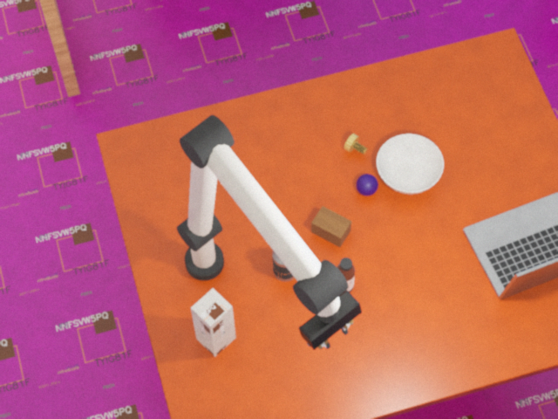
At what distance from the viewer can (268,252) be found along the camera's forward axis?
306.6 cm

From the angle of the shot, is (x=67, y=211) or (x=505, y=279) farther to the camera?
(x=67, y=211)

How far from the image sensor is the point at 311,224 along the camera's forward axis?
3052 mm

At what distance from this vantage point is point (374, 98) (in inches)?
128.86

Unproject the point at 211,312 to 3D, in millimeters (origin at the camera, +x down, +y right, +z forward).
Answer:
(235, -154, 2782)

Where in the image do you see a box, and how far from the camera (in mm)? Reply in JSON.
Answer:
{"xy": [214, 322], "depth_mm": 2771}

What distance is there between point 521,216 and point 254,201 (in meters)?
0.977

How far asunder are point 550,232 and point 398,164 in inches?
16.62

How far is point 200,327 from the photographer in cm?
285.2

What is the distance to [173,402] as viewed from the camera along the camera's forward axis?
2889mm

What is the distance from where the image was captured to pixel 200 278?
3.019 meters

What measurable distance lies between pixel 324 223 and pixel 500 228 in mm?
446

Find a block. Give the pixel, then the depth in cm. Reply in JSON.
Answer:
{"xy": [331, 226], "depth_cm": 303.7}

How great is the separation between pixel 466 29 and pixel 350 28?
400 mm

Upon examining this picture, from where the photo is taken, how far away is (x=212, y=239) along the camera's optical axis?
9.577 ft

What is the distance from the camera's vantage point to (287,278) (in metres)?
3.010

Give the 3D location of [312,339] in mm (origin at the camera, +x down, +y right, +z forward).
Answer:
(260, 67, 2459)

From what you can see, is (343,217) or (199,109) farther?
(199,109)

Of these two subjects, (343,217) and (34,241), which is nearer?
(343,217)
